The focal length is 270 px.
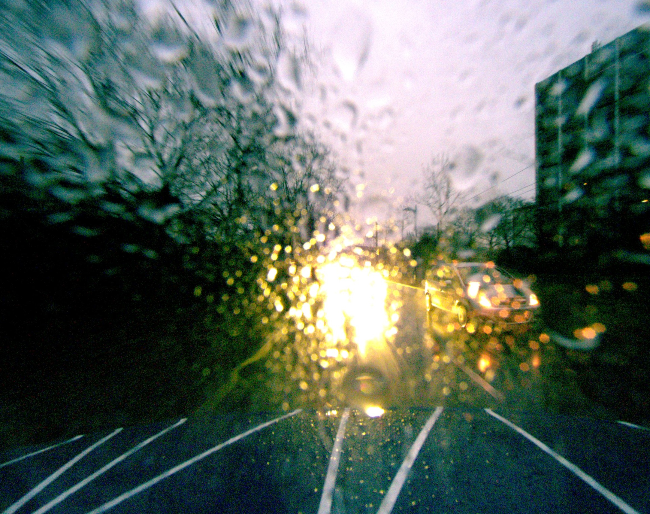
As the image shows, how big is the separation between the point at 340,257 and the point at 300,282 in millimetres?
7356

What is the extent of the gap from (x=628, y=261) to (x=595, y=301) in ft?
78.4

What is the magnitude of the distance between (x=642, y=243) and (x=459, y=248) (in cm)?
3916

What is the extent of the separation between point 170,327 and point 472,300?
6901mm

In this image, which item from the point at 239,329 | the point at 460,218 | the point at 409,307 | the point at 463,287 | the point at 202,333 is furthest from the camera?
the point at 460,218

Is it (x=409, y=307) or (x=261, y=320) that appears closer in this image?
(x=261, y=320)

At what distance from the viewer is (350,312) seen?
48.3 feet

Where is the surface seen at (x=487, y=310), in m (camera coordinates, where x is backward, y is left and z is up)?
(-6.27, -3.96, -1.28)

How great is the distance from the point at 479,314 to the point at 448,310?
0.81 meters

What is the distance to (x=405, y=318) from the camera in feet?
27.4

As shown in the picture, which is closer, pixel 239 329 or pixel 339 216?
pixel 239 329

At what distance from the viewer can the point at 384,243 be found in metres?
37.1

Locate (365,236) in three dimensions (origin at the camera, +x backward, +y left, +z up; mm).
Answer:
(-56791, -8512, 4193)

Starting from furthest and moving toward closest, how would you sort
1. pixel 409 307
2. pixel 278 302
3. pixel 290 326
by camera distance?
pixel 278 302, pixel 409 307, pixel 290 326

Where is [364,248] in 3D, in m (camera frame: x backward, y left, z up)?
(-56.89, -8.50, 1.72)

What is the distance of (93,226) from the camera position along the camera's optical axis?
8.01 meters

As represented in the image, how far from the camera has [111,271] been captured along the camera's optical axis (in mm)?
7270

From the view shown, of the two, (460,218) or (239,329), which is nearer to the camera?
(239,329)

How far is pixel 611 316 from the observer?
21.8 feet

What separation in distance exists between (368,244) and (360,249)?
9.94 meters

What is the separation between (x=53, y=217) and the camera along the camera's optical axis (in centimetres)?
724

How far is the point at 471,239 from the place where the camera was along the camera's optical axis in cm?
5132

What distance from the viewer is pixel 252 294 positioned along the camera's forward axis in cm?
1139
